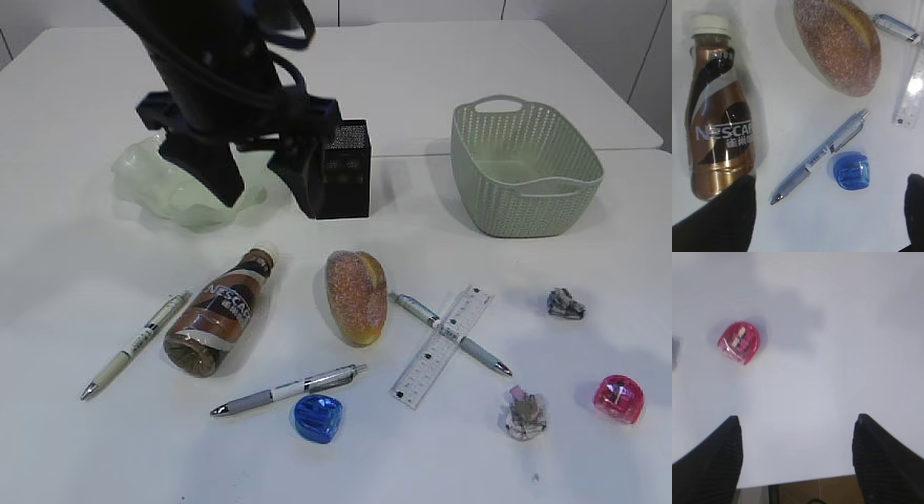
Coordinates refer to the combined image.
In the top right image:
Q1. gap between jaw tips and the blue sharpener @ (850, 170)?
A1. 0.175 m

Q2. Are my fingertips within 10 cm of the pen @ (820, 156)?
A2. no

